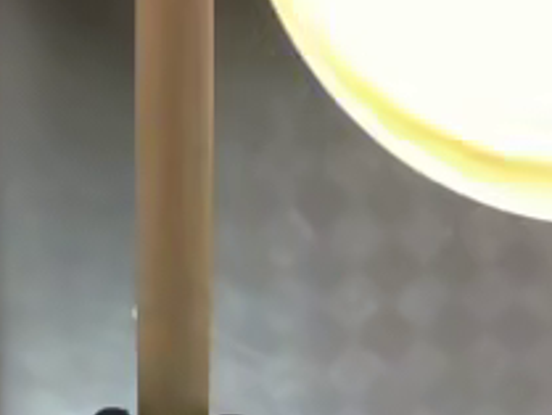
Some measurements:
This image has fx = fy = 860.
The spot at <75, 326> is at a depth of 21cm.
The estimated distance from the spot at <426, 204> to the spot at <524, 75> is 4cm.
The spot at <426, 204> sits 22cm from the camera.
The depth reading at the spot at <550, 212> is 21cm.
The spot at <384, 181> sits 22cm from the camera.
